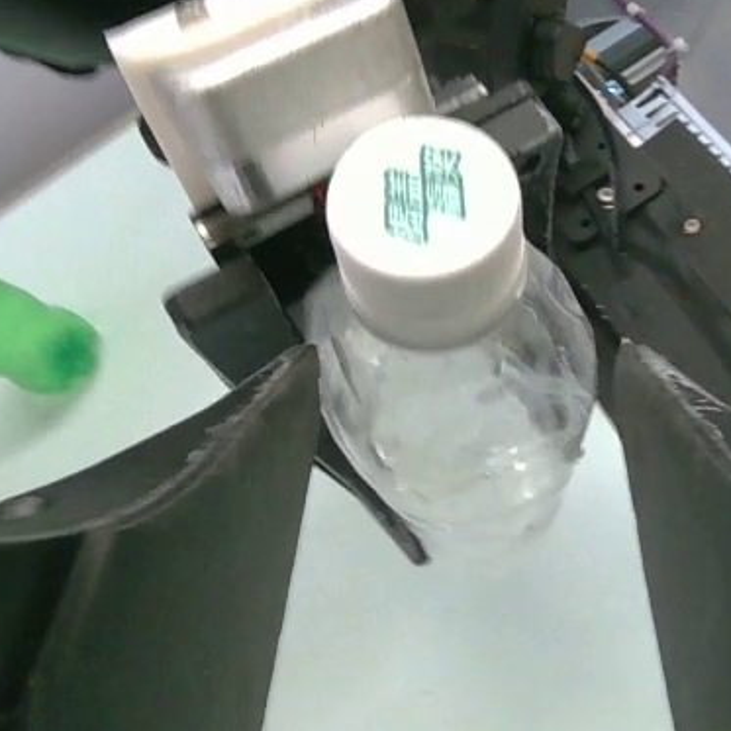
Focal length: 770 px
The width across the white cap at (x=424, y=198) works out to 2.9 centimeters.
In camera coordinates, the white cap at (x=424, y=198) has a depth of 11.7 centimeters.
